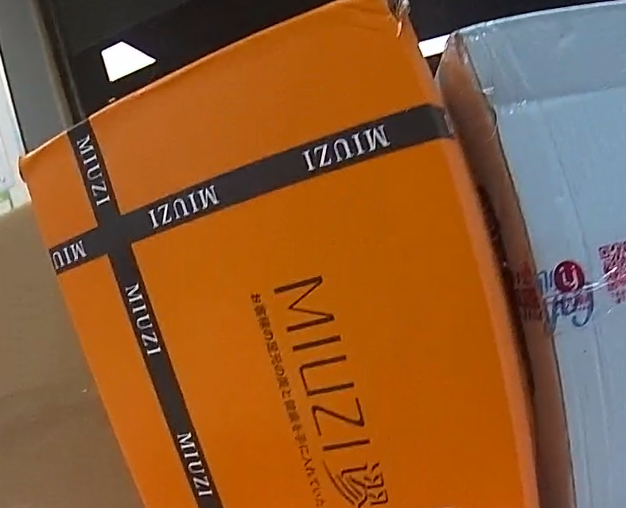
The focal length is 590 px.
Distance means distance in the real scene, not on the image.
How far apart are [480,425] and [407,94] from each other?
0.138m

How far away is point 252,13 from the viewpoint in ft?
11.571

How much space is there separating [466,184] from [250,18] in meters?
3.632

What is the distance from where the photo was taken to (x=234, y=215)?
0.841 ft

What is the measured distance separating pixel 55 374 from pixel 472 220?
0.280 meters

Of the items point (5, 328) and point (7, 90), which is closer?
point (5, 328)

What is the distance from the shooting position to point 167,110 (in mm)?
259

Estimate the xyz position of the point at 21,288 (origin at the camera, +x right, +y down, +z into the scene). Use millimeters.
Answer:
(-194, 17, 363)

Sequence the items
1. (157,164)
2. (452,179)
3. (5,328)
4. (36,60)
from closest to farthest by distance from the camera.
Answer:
(452,179)
(157,164)
(5,328)
(36,60)

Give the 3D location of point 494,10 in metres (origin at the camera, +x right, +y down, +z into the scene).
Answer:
(1.247, -1.681, 3.670)

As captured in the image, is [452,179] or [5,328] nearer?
[452,179]

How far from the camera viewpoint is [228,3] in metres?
3.486

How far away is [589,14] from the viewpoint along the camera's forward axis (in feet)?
0.898

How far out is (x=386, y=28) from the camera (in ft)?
0.746

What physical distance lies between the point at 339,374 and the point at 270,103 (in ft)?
0.388

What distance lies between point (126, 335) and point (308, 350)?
9.3cm

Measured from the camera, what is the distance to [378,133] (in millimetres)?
235

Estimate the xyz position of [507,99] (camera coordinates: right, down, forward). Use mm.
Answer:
(97, -79, 279)

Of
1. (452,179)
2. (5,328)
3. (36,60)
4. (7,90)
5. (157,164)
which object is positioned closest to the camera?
(452,179)

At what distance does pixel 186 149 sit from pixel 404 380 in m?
0.138

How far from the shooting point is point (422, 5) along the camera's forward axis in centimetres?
372.4

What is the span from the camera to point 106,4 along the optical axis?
3.021 metres
